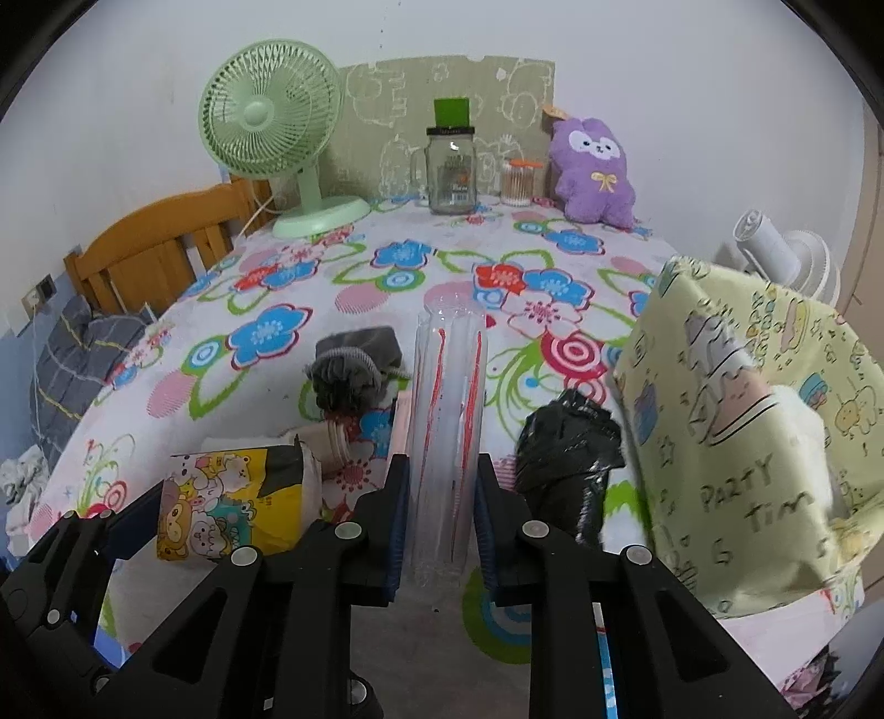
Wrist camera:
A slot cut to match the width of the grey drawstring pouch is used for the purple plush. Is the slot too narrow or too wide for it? too narrow
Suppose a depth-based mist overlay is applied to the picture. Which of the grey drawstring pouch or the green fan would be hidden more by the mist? the green fan
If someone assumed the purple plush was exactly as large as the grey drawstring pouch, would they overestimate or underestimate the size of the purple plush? underestimate
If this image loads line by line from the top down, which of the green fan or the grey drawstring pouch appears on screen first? the green fan
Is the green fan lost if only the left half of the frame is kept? no
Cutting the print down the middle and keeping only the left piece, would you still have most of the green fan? yes
